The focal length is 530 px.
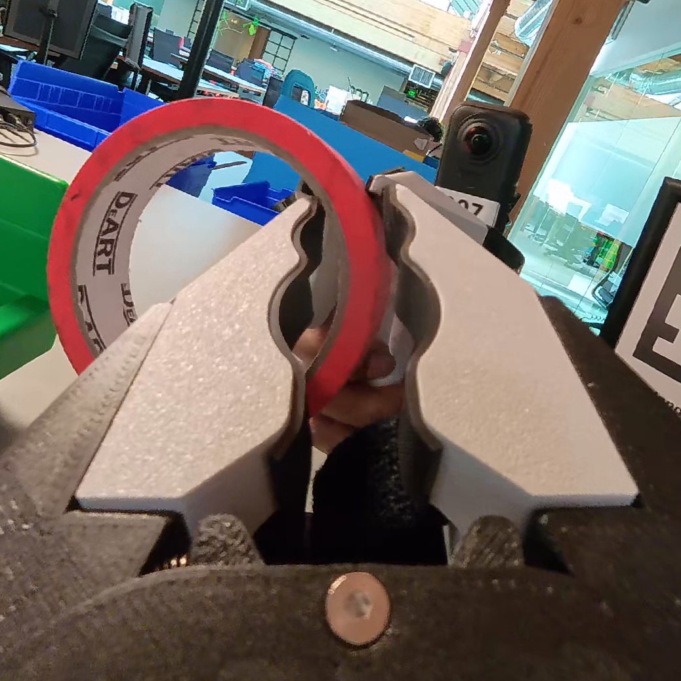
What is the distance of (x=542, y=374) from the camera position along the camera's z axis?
80mm

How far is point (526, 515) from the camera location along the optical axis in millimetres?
66

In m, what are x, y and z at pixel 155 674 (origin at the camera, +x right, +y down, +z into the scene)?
(-0.016, 0.028, 0.053)

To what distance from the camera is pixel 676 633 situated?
56mm

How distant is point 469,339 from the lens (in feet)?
0.280

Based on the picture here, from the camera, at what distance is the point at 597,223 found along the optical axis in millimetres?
4241

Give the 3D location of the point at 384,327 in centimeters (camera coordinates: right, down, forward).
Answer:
(1.6, -0.7, 17.8)

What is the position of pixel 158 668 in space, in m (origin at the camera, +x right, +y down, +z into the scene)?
(-0.016, 0.028, 0.053)

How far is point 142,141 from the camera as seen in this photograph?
0.141m

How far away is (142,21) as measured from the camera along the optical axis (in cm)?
248.9

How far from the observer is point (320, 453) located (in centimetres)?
28.3

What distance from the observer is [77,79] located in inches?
31.55
